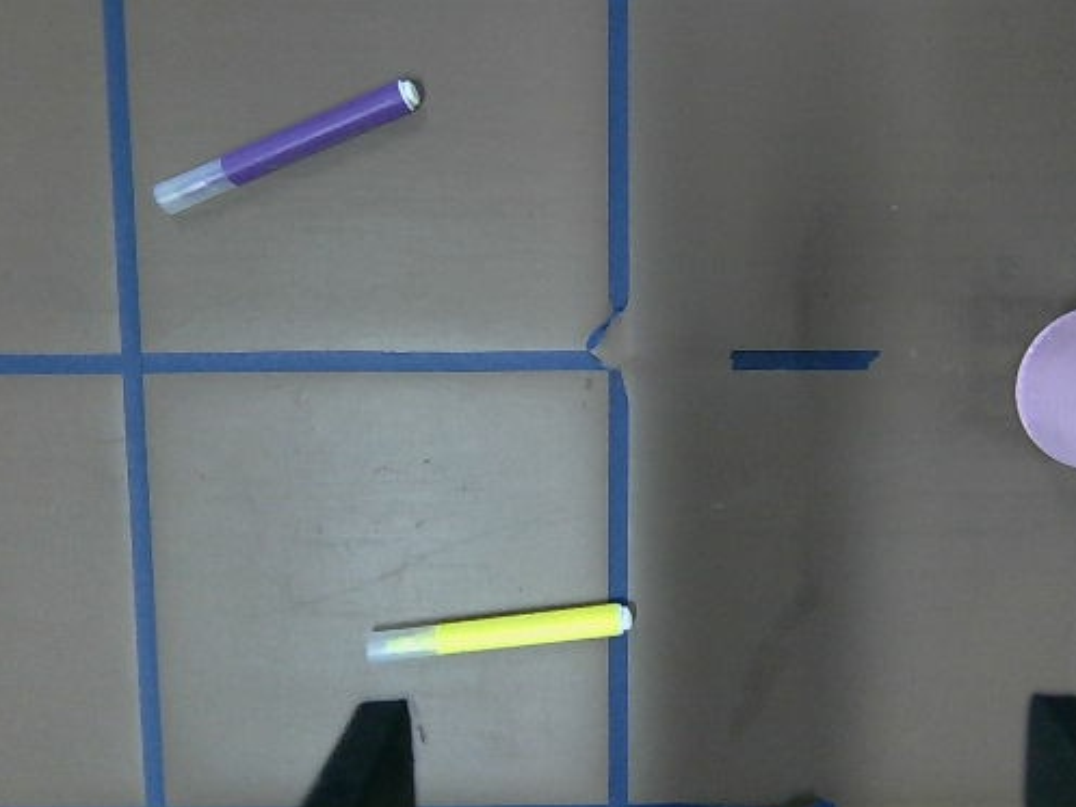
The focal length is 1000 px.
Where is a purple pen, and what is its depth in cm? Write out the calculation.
Location: (286, 150)
Edge pixels: (156, 205), (421, 88)
Size in the image = √((421 - 156)² + (205 - 88)²) = 290 px
Real size ≈ 13.9 cm
Distance = focal length · real size / size in the image = 1000 · 13.9 / 290 = 47.9 cm
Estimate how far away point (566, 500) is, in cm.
50.3
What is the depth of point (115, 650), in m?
0.51
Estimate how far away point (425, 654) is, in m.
0.50
